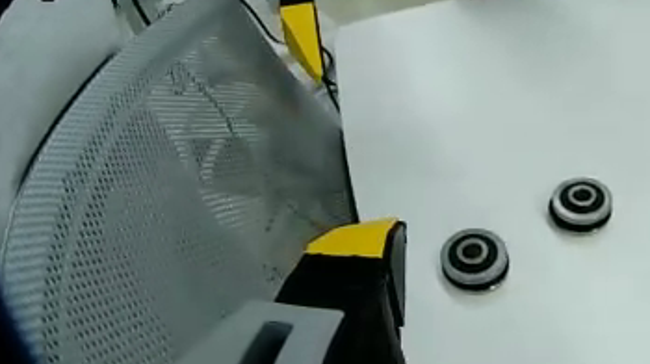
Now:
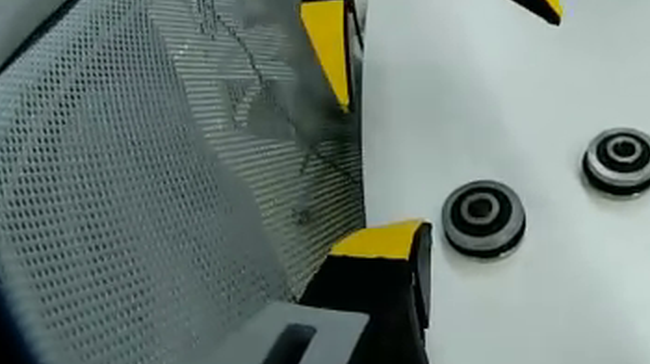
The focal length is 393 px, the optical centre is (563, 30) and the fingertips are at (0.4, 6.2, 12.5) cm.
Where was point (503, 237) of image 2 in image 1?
[492, 273]
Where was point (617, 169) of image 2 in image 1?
[578, 211]
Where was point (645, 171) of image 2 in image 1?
[601, 211]
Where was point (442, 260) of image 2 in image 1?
[441, 295]
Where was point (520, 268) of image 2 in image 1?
[507, 296]
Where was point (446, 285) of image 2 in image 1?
[441, 311]
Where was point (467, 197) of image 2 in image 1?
[461, 242]
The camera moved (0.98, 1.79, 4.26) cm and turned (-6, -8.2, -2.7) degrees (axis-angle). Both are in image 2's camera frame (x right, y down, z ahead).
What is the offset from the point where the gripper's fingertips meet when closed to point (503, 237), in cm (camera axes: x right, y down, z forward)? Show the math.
Match in image 1: (492, 273)
Lens distortion: too large to triangulate
Depth ≈ 16.6 cm
Right of the camera ≈ -2.8 cm
Down from the camera ≈ 9.8 cm
Offset = (right, down, depth) − fingertips = (-2.8, 9.8, 16.6) − (0.4, 6.2, 12.5) = (-3.2, 3.6, 4.1) cm
Between the fingers? no
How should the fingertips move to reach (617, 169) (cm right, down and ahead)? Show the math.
Match in image 1: (578, 211)
Lens distortion: too large to triangulate
Depth ≈ 20.0 cm
Right of the camera ≈ 2.9 cm
Down from the camera ≈ 7.5 cm
Offset = (right, down, depth) − fingertips = (2.9, 7.5, 20.0) − (0.4, 6.2, 12.5) = (2.5, 1.3, 7.5) cm
Between the fingers? no
